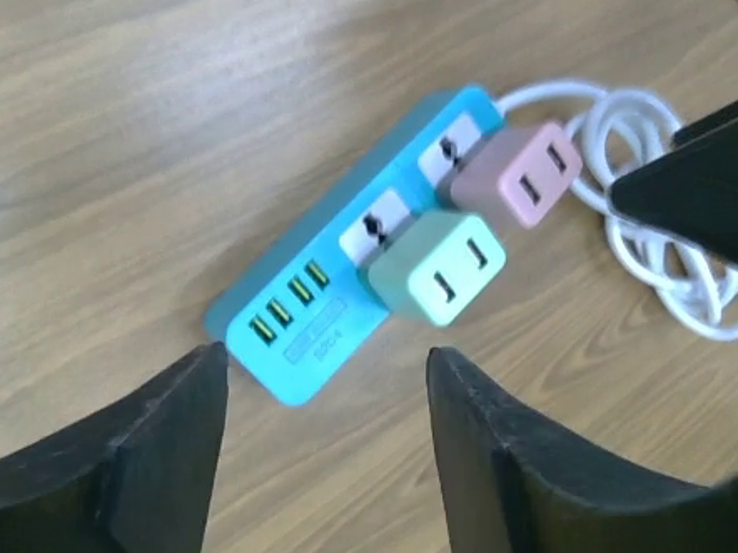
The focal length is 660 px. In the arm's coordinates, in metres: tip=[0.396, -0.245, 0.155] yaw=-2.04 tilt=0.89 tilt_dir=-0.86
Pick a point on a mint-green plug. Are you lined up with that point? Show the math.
Mint-green plug: at (438, 269)
Going straight down, the gripper lands at: (196, 296)
Offset right in the picture ≈ 0.069 m
Offset up in the picture ≈ 0.014 m
Picture right, in the arm's axes = (cos(yaw), sin(yaw)) = (cos(-2.04), sin(-2.04)) = (-0.452, -0.892)
Picture up, in the arm's axes = (-sin(yaw), cos(yaw)) = (0.892, -0.452)
Move = offset right × picture right + offset up × picture up = 0.069 × (-0.452, -0.892) + 0.014 × (0.892, -0.452) = (-0.019, -0.068) m
Target = tip + move = (0.396, -0.245) + (-0.019, -0.068) = (0.377, -0.313) m
Length of the move = √((-0.019)² + (-0.068)²) = 0.071 m
Lined up (within 0.02 m)? 0.071 ≥ 0.02, so no
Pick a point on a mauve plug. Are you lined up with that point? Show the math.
Mauve plug: at (518, 174)
Going straight down, the gripper lands at: (196, 296)
Offset right in the picture ≈ 0.104 m
Offset up in the picture ≈ 0.048 m
Picture right, in the arm's axes = (cos(yaw), sin(yaw)) = (cos(-2.04), sin(-2.04)) = (-0.452, -0.892)
Picture up, in the arm's axes = (-sin(yaw), cos(yaw)) = (0.892, -0.452)
Move = offset right × picture right + offset up × picture up = 0.104 × (-0.452, -0.892) + 0.048 × (0.892, -0.452) = (-0.004, -0.114) m
Target = tip + move = (0.396, -0.245) + (-0.004, -0.114) = (0.392, -0.359) m
Length of the move = √((-0.004)² + (-0.114)²) = 0.114 m
Lined up (within 0.02 m)? 0.114 ≥ 0.02, so no
